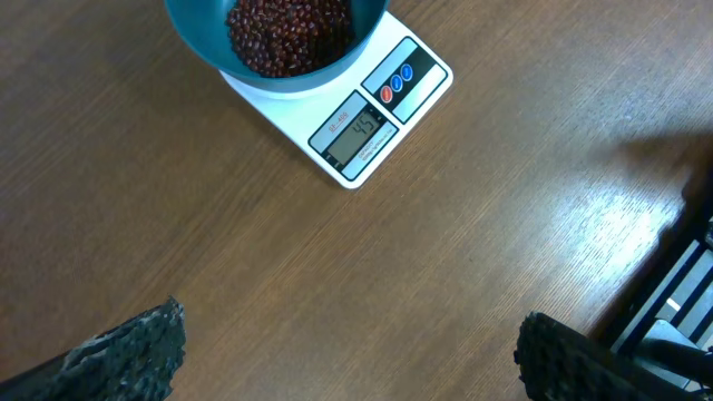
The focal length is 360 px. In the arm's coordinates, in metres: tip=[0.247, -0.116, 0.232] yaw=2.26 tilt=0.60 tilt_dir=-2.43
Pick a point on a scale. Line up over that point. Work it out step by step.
Scale: pixel (373, 111)
Going straight down, the gripper lands at: (359, 275)
Gap right in the image ~ 0.012 m
Gap up in the image ~ 0.150 m
Image right, in the arm's axes = (cos(yaw), sin(yaw)) = (cos(2.26), sin(2.26)) = (-0.636, 0.772)
Image up, in the arm's axes = (-sin(yaw), cos(yaw)) = (-0.772, -0.636)
Move = gap right * image right + gap up * image up = 0.012 * (-0.636, 0.772) + 0.150 * (-0.772, -0.636) = (-0.123, -0.086) m
New position = tip + move = (0.247, -0.116) + (-0.123, -0.086) = (0.124, -0.202) m
Distance to move = sqrt((-0.123)**2 + (-0.086)**2) = 0.150 m
Already lined up (within 0.02 m)? 0.150 >= 0.02, so no
